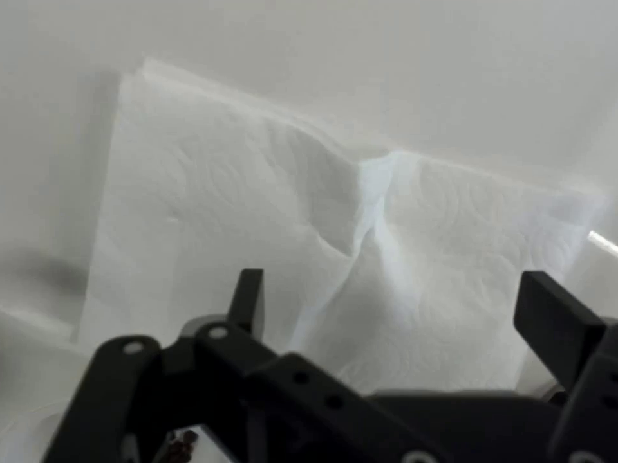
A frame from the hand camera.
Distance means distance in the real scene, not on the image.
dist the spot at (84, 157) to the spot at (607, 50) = 27 centimeters.
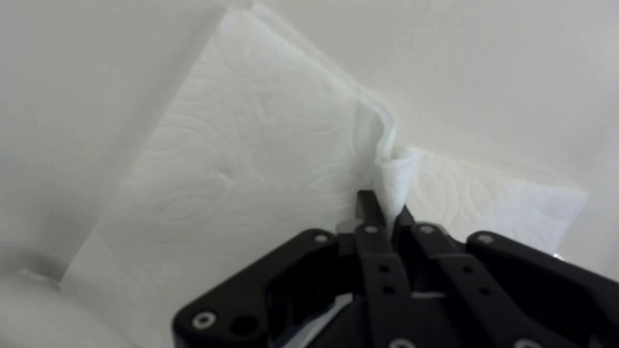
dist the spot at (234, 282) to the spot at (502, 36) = 17 centimeters.
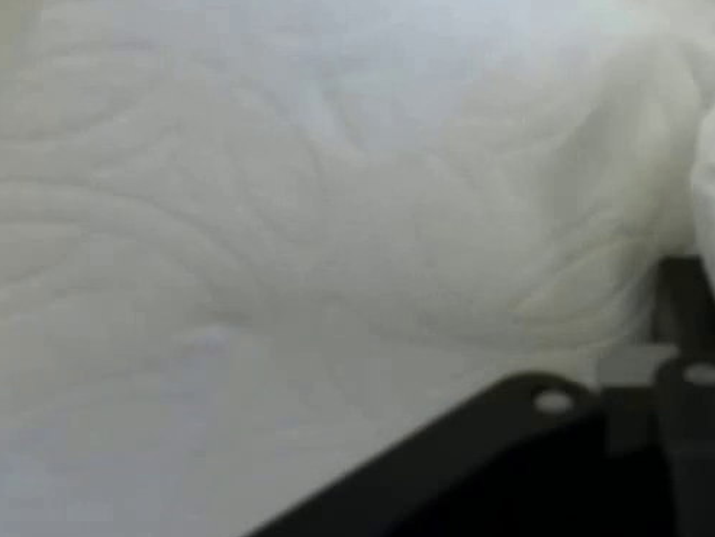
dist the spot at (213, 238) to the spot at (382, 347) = 3 centimeters.
